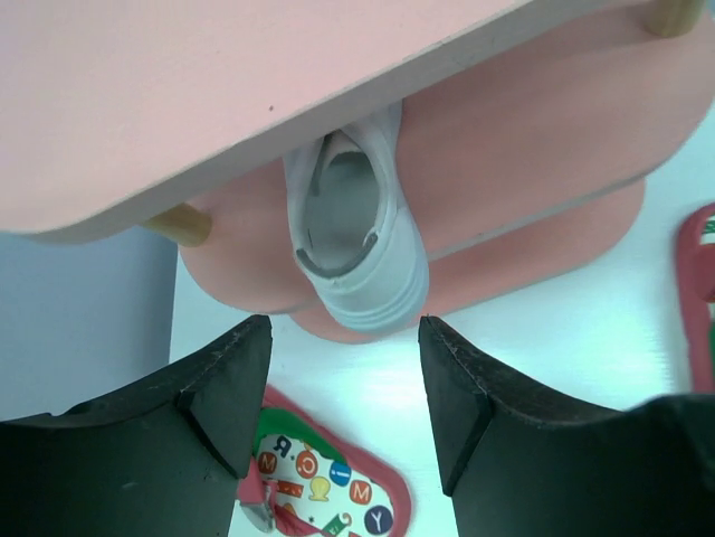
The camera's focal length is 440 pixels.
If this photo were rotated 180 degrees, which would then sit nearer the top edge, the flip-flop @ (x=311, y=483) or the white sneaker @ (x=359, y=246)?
The flip-flop.
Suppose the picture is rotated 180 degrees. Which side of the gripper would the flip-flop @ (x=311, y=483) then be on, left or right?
Right.
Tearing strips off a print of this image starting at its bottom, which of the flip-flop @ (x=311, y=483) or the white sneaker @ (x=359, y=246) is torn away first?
The flip-flop.
